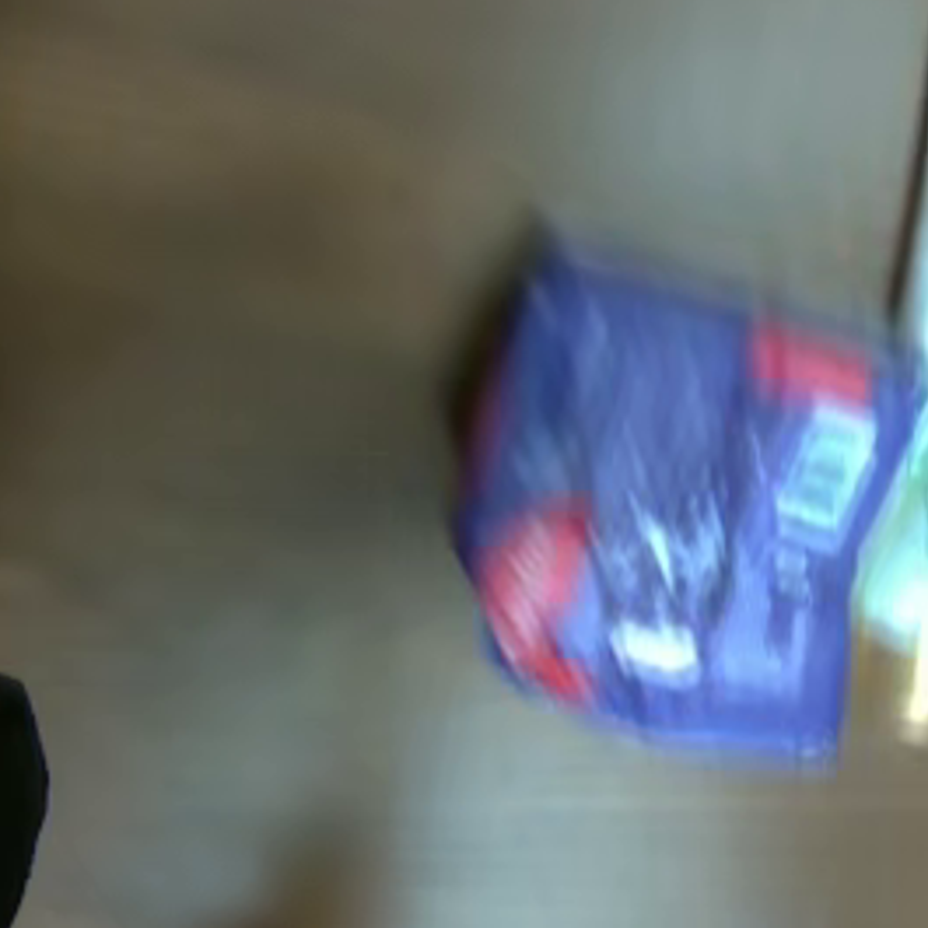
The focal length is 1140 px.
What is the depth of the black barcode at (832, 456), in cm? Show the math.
Actual size ≈ 3.5 cm
Opposite edges: (802, 526), (852, 411)
Size in the image = √((852 - 802)² + (526 - 411)²) = 125 px
Depth = focal length · actual size / size in the image = 1140 · 3.5 / 125 = 31.9 cm
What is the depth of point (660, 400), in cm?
30.5
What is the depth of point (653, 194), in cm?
35.2
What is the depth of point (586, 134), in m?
0.347
